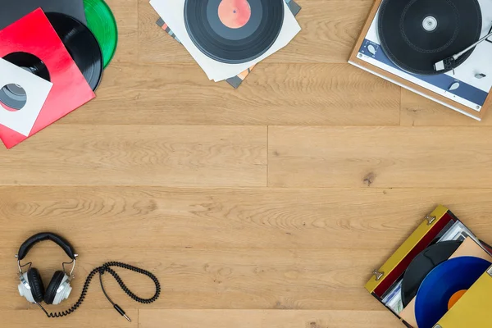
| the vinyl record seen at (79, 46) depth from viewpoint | 2.03 metres. |
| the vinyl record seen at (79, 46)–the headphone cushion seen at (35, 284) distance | 0.72 metres. |
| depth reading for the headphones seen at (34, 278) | 2.03 metres. |
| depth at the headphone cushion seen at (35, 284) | 2.02 metres. |
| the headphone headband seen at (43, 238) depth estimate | 2.05 metres. |
